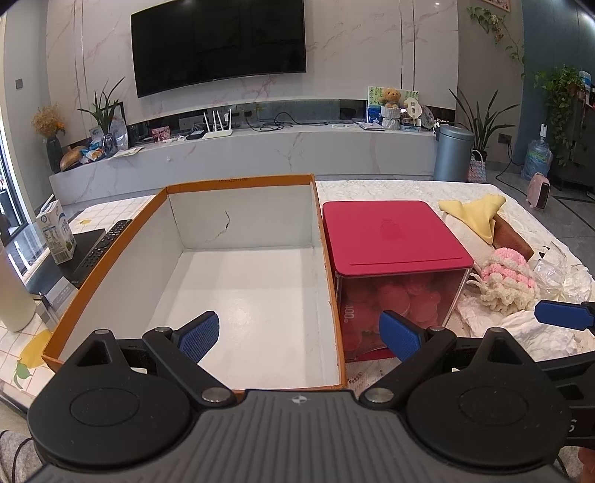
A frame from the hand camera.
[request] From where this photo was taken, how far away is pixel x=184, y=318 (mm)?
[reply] 306 mm from the camera.
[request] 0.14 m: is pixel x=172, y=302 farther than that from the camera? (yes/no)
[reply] yes
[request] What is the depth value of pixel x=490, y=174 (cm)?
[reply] About 184.2 cm from the camera.
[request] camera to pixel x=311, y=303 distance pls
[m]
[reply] Pixel x=311, y=303 sits about 0.321 m away.
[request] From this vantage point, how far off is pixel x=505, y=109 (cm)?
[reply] Somewhere near 148.0 cm.
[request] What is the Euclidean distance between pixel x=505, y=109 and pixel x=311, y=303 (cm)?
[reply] Roughly 224.9 cm.
